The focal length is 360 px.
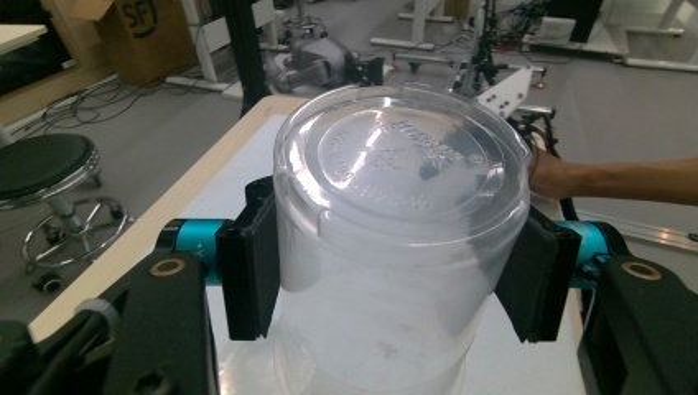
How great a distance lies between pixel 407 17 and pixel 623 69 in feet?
5.836

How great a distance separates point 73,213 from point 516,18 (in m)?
3.094

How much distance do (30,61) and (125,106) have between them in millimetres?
528

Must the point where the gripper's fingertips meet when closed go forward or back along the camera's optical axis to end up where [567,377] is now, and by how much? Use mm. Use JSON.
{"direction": "forward", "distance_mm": 217}

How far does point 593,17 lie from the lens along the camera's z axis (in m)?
2.478

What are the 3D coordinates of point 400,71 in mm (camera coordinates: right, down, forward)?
(343, -840, 2379)

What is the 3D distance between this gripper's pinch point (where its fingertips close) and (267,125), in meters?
0.626

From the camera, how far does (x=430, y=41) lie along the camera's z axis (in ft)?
9.170

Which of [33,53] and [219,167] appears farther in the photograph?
[33,53]

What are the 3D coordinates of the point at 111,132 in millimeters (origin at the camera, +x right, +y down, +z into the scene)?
(-1282, -350, 1909)

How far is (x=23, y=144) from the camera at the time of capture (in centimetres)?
105.3

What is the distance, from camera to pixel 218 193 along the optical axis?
1.786ft

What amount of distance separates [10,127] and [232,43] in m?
1.581

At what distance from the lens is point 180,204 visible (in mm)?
553

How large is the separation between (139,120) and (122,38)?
580mm

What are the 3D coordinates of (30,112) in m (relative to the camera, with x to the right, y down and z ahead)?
(-1.856, -0.494, 2.064)

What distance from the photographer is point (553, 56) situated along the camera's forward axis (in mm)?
2575

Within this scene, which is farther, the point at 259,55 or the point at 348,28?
the point at 348,28

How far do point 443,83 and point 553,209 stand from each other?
1.890 m

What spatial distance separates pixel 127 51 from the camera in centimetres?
219.7

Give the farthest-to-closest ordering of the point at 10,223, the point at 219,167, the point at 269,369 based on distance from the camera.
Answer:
the point at 10,223
the point at 219,167
the point at 269,369

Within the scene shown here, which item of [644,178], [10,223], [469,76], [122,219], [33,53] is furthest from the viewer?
[33,53]

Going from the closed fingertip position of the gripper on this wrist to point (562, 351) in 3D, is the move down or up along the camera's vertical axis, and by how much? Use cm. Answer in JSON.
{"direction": "down", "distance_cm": 14.5}

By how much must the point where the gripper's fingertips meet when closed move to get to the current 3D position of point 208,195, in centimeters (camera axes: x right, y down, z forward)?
(-22.4, -1.1, 42.9)

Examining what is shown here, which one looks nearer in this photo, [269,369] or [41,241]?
[269,369]

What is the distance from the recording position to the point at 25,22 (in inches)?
76.96

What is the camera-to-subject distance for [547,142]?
0.460 meters
